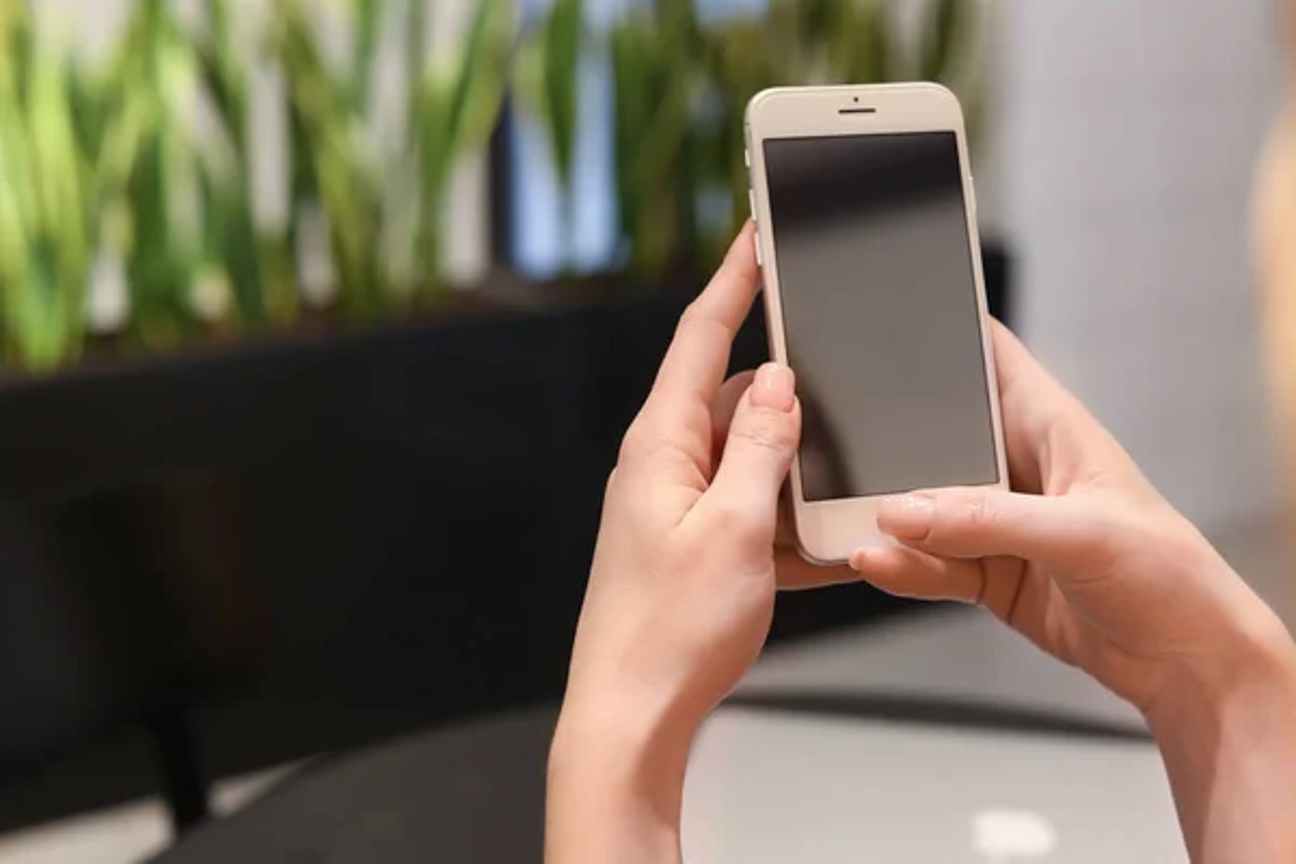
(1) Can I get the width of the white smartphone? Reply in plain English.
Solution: The real-world width of the white smartphone is close to 62 millimeters.
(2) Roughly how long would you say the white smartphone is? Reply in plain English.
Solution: The overall length of the white smartphone works out to 132 millimeters.
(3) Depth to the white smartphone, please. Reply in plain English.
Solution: Measured from the camera, the white smartphone is 648 millimeters away.
